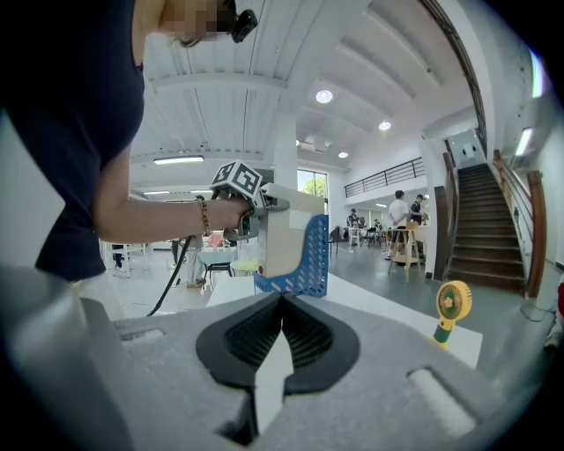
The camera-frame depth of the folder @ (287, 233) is 14.9 inches.
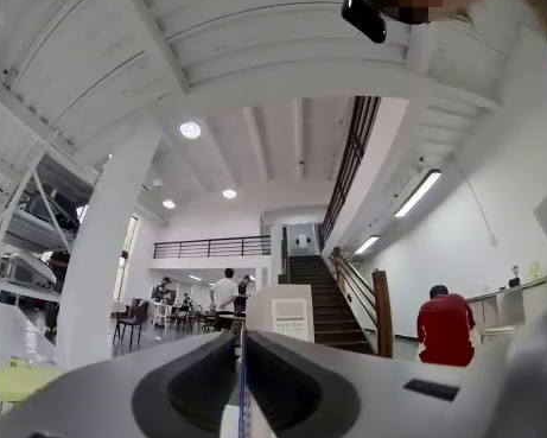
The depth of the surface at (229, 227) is 281.2 inches.
